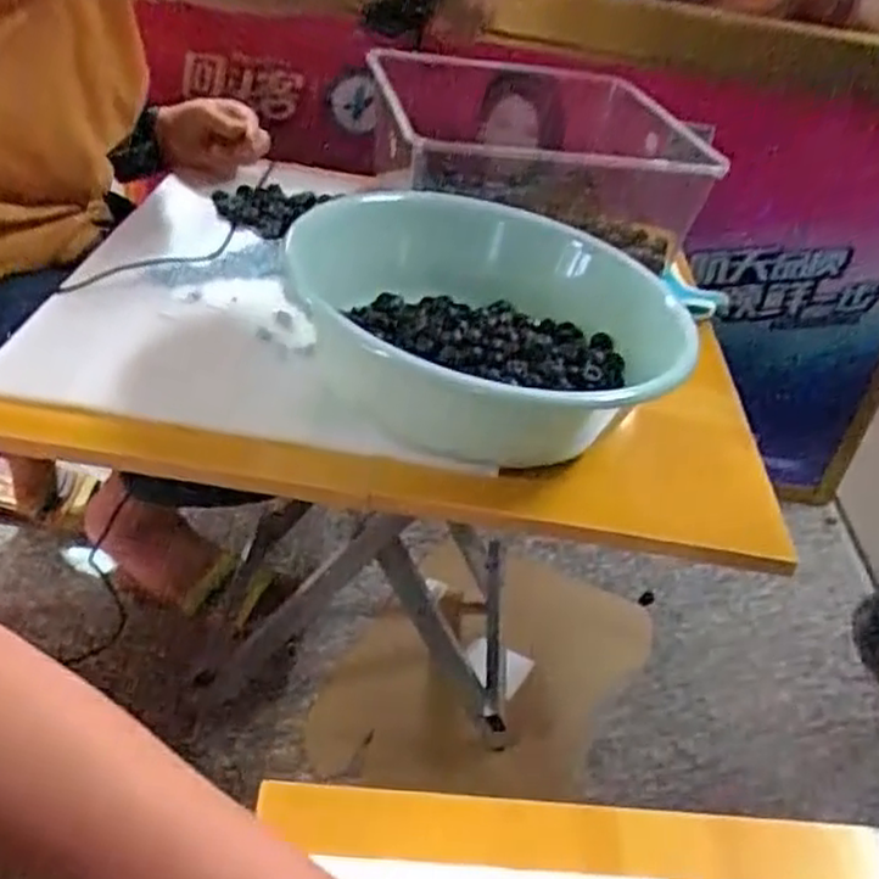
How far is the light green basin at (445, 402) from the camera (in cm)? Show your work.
Edges: (283, 265), (696, 367)
Real size: about 33.4 cm
Size in pixels = sqrt((696 - 283)^2 + (367 - 265)^2) = 425 px
Focal length: about 900 px
Distance = focal length * real size / size in pixels = 900 * 33.4 / 425 = 70.7 cm
